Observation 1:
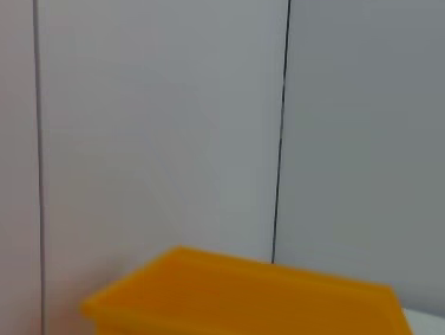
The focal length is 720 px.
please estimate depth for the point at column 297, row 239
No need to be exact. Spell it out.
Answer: eighty-six centimetres
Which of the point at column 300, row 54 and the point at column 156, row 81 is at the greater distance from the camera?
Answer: the point at column 300, row 54
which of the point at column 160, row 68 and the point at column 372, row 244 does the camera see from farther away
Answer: the point at column 372, row 244
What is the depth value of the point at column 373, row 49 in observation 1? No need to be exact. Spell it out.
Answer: seventy-eight centimetres
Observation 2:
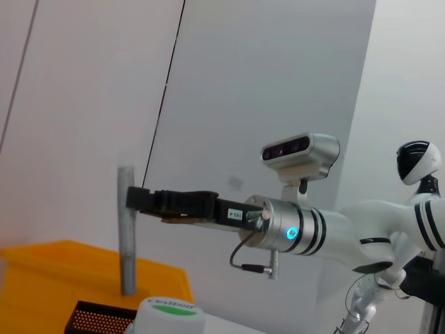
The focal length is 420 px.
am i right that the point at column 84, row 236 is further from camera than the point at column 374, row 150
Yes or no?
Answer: no
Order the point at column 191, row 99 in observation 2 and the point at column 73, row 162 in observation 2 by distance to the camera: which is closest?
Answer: the point at column 73, row 162 in observation 2
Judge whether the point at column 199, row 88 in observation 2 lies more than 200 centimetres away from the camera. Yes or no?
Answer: no
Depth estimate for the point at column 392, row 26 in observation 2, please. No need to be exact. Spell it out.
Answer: two hundred eighteen centimetres
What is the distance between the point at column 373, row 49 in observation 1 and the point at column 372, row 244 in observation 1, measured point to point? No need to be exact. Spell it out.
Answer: twenty-two centimetres
